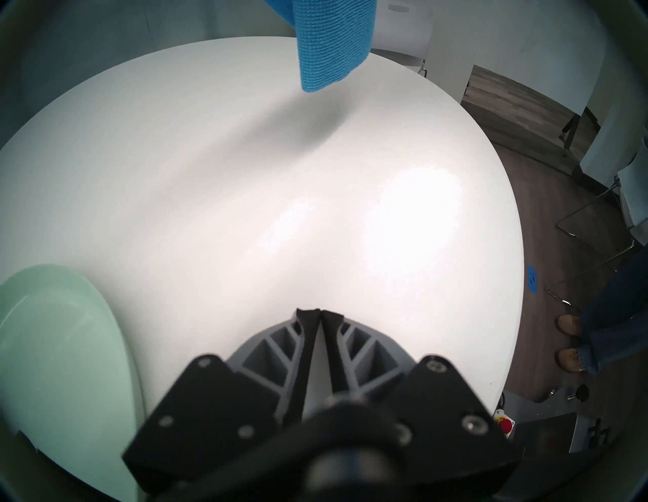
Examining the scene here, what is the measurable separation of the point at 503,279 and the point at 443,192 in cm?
7.7

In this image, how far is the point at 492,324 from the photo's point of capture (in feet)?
0.40

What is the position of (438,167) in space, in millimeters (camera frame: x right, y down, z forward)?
(99, -70, 202)

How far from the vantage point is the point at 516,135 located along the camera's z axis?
1779mm

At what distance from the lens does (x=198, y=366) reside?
71 millimetres

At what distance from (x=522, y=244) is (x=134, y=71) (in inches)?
26.97

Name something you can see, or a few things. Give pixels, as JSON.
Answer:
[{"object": "plate", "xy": [59, 368]}]

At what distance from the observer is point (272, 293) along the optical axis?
0.13 m

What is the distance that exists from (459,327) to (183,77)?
48.1 cm

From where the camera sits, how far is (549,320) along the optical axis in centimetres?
87.5

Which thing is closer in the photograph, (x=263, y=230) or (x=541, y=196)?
(x=263, y=230)

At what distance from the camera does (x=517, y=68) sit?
1330 millimetres

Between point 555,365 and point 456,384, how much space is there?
1.19 meters

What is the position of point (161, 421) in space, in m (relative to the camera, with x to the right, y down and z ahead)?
(-0.039, 0.042, 0.051)

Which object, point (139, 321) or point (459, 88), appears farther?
point (459, 88)

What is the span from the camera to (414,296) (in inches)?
5.12

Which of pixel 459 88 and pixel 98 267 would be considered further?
pixel 459 88

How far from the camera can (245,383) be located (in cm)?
6.6
